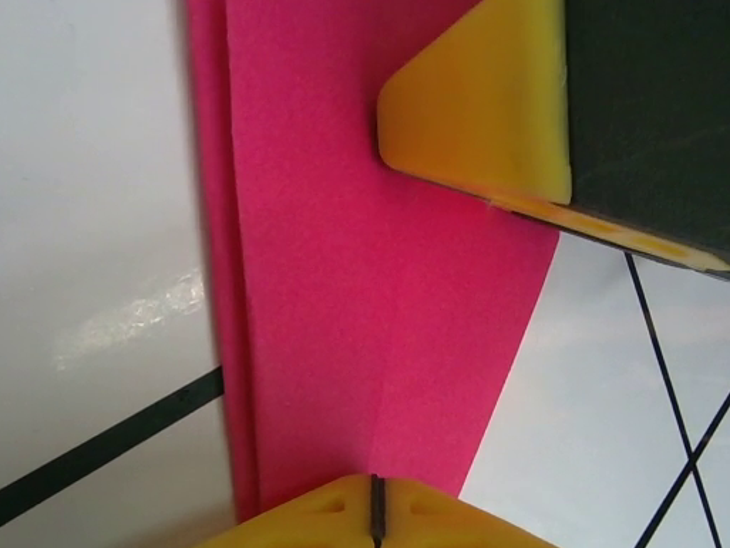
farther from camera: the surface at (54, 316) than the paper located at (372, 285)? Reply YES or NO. NO
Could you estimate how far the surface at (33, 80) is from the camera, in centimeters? 7.4
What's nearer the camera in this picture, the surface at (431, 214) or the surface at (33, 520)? surface at (33, 520)
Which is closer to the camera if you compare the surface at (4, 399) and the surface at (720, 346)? surface at (4, 399)
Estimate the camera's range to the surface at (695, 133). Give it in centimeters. 7.5
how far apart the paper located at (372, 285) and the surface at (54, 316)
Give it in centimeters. 5.1
